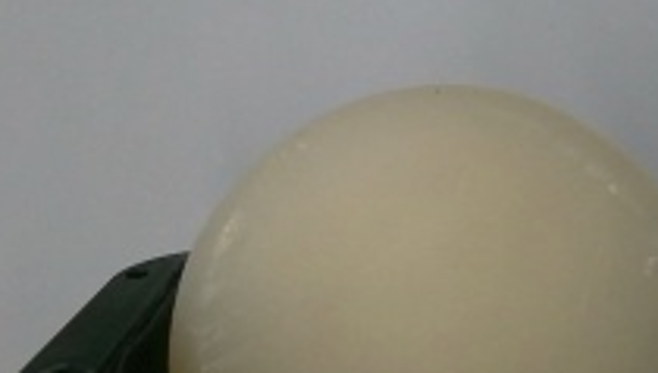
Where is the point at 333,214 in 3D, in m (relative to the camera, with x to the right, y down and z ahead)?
(0.001, 0.003, 0.074)

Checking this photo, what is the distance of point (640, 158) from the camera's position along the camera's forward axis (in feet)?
0.440

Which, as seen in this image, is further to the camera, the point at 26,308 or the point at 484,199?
the point at 26,308

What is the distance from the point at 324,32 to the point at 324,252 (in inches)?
3.39

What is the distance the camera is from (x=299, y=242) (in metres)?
0.074

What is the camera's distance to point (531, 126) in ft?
0.248

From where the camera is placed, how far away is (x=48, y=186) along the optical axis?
0.486 ft

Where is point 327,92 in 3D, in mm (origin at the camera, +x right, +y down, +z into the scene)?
(0, -19, 146)

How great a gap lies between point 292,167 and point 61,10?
0.104 metres

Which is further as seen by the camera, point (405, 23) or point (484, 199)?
point (405, 23)

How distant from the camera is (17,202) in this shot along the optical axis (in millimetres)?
148

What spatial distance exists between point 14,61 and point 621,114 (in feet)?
0.431

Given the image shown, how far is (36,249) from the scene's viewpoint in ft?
0.475

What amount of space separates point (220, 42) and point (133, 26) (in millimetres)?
20

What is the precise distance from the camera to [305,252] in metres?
0.074

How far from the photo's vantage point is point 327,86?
0.480 ft
